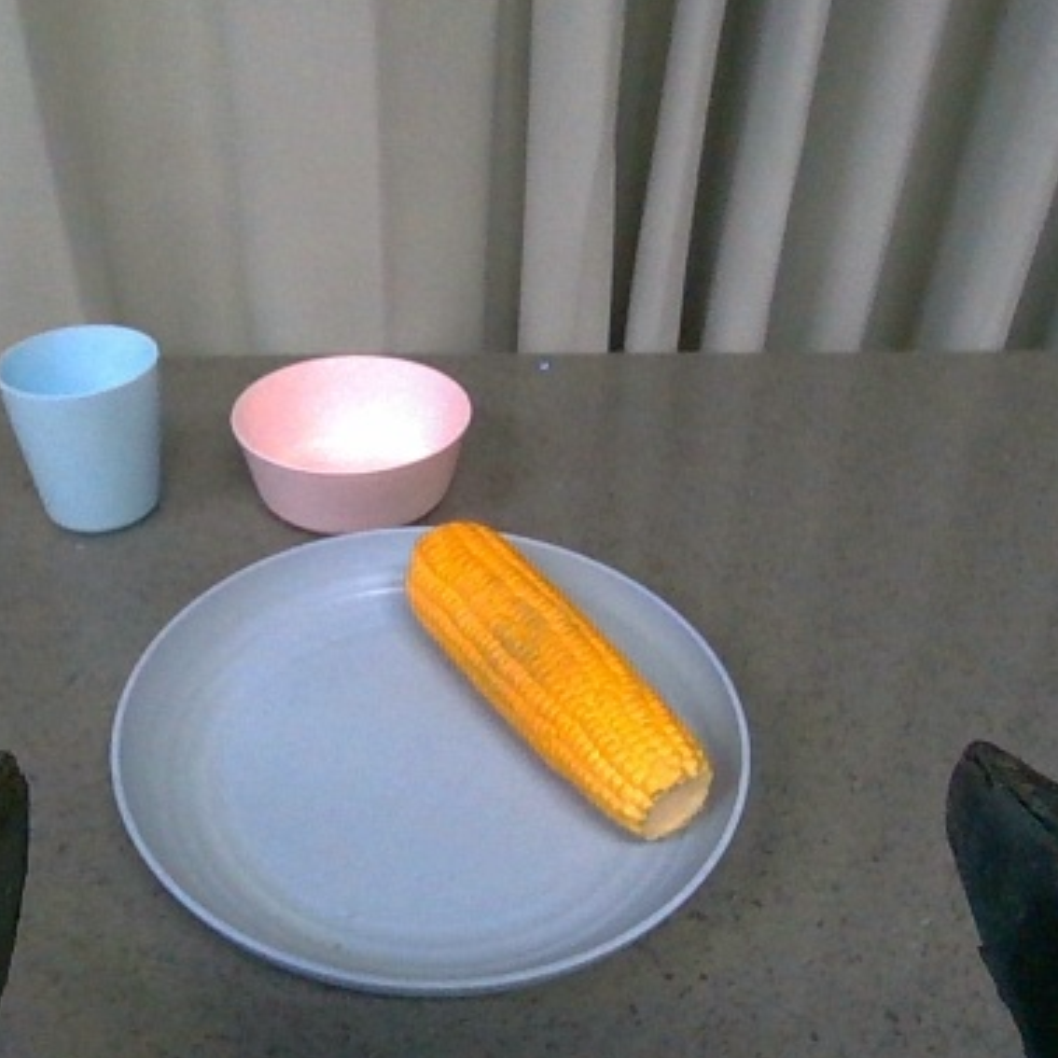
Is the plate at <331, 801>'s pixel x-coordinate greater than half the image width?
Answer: no
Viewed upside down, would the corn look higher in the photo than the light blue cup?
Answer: yes
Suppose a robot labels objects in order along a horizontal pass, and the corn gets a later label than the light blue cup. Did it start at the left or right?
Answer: left
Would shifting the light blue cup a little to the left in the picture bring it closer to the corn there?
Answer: no
